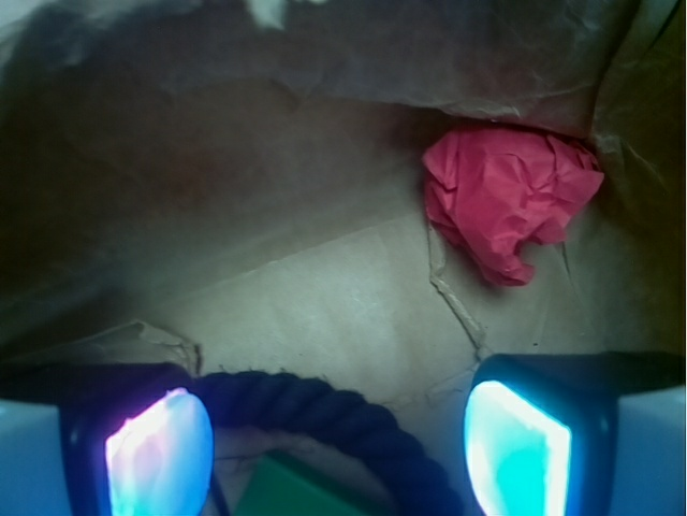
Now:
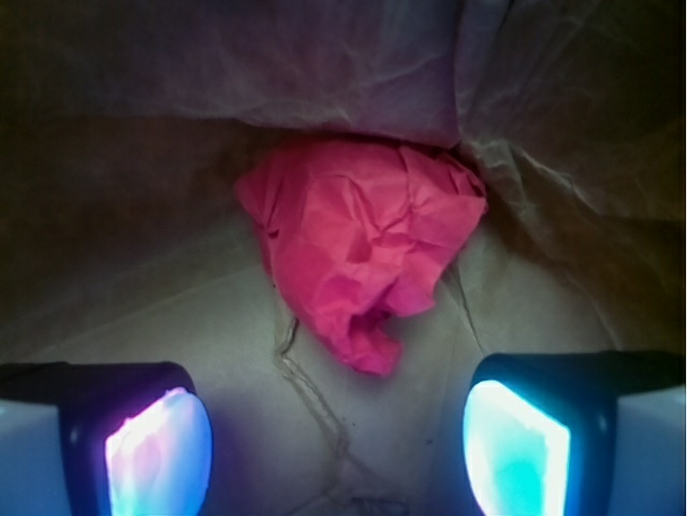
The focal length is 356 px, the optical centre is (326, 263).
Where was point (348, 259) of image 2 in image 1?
[520, 206]
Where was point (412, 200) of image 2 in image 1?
[558, 172]
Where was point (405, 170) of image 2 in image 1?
[553, 152]
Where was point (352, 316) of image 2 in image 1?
[518, 241]
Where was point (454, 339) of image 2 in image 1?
[554, 277]
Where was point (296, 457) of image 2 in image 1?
[443, 345]
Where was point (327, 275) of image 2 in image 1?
[505, 215]
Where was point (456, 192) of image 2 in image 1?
[583, 168]
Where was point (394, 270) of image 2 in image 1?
[546, 214]
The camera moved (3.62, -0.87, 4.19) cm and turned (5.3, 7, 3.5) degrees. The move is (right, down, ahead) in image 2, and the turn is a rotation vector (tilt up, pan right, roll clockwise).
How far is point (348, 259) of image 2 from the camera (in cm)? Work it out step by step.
In image 1: (520, 206)
Lens distortion: small
Corrected for the turn = (520, 206) rotated by (-5.3, -7, -3.5) degrees = (463, 232)
Shift in x = 463 - 348 = 115 px
Pixels from centre = 463 - 326 = 137 px
Depth = (focal length × move right - pixels from centre × move ahead) / shift = (356 × 3.62 - 137 × 4.19) / 115 = (1288.72 - 574.03) / 115 = 714.69 / 115 = 6.2 cm
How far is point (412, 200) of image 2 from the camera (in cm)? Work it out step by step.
In image 1: (558, 172)
Lens distortion: too large to triangulate
Estimated depth ≈ 6.4 cm
